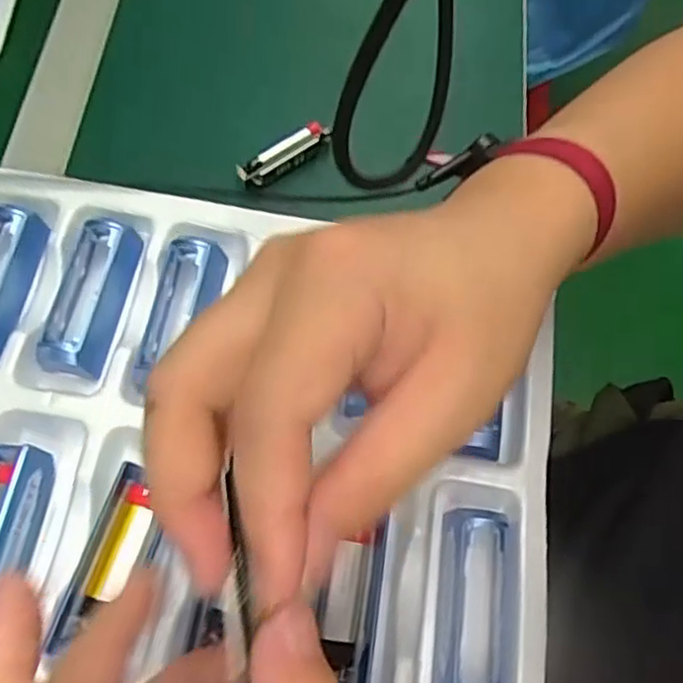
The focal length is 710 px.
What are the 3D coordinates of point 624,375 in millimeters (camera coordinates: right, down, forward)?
(285, 34, 716)

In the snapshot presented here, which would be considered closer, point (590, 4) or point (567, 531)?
point (567, 531)

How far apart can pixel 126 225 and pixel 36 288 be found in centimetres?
5.4

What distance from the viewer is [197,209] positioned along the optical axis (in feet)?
1.20

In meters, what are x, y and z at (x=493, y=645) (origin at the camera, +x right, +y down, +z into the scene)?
(0.062, 0.123, 0.294)

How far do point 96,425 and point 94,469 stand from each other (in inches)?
0.79

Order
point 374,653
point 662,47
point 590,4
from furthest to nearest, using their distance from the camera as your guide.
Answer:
point 590,4 → point 662,47 → point 374,653

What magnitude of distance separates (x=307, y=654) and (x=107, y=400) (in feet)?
0.61

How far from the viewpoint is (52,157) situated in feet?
2.42

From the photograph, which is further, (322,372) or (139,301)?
(139,301)

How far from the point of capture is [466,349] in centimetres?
19.1

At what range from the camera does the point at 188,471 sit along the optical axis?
0.18 meters

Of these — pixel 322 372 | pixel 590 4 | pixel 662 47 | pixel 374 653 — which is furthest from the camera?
pixel 590 4

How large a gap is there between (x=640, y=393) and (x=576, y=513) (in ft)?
0.75

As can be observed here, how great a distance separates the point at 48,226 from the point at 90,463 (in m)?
0.13

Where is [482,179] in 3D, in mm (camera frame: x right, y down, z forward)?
(51, -59, 255)

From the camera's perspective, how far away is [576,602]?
357 mm

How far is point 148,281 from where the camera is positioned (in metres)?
0.35

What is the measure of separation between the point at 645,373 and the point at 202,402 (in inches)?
24.76

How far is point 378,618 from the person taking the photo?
29.8 centimetres

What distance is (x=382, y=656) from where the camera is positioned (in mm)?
293

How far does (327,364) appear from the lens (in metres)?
0.17

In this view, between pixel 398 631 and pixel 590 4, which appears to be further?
pixel 590 4
